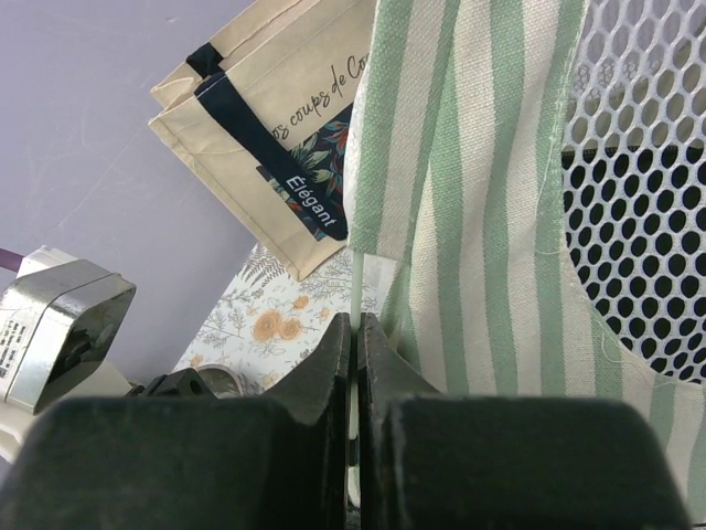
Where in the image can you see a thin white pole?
(356, 276)

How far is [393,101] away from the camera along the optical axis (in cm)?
11.5

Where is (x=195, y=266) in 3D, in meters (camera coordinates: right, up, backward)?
(-0.249, 0.005, -0.663)

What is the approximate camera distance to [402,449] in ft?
0.105

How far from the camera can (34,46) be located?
470 mm

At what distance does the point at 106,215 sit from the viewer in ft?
1.820

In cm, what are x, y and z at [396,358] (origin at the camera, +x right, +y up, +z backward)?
(0.9, -2.1, -10.1)

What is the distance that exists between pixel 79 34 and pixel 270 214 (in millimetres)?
301

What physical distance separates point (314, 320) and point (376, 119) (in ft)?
1.430

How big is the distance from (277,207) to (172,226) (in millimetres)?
191

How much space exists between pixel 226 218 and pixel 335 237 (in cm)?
21.8

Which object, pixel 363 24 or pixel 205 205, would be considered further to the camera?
pixel 205 205

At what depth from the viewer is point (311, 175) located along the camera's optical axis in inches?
20.13

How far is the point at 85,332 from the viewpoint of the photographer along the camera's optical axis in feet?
0.461

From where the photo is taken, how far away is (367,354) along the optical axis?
103 mm

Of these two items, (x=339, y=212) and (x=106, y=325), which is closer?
(x=106, y=325)

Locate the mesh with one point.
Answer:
(640, 166)

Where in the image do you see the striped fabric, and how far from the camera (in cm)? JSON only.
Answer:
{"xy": [474, 166], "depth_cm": 12.9}

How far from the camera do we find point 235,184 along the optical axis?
49.9cm
